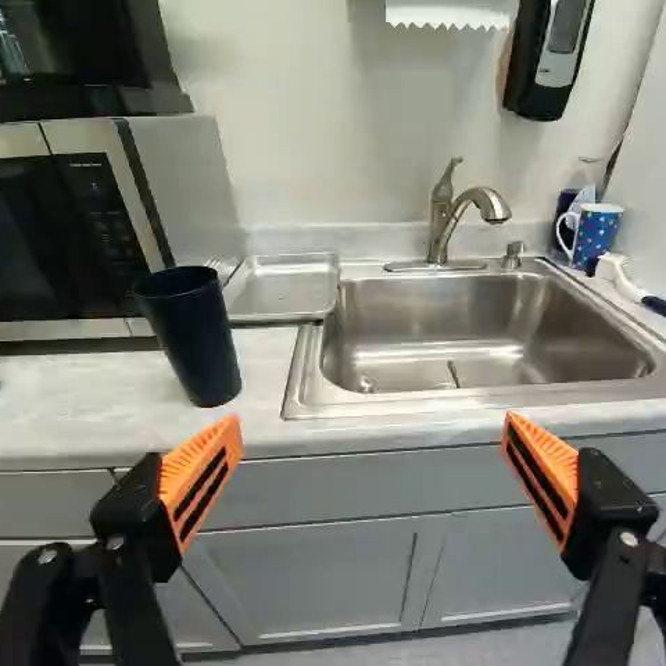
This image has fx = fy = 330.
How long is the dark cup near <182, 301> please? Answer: It's about 17.8 centimeters long.
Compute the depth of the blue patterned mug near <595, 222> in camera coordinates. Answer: The depth is 74.0 centimeters.
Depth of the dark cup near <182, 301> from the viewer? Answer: I'd say 34.8 centimeters.
